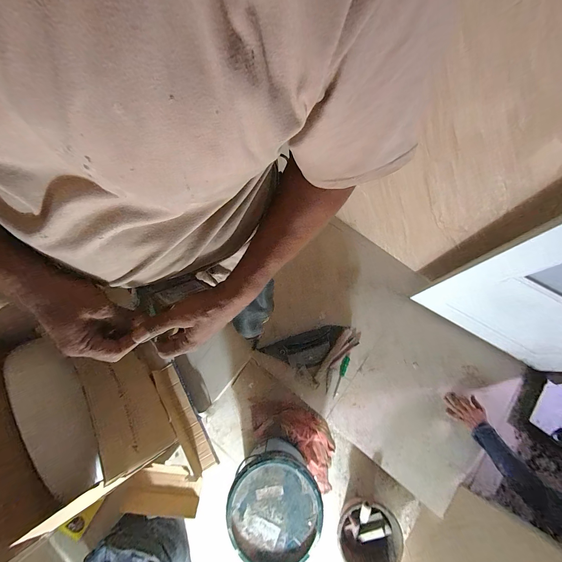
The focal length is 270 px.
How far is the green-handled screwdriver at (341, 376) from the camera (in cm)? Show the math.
Edge pixels: (348, 354), (333, 397)
Real size parallel to the image plane: about 19.9 cm
Apparent size = sqrt((348 - 333)^2 + (397 - 354)^2) = 46 px
Distance from the camera = focal length * real size / apparent size = 270 * 19.9 / 46 = 116.8 cm
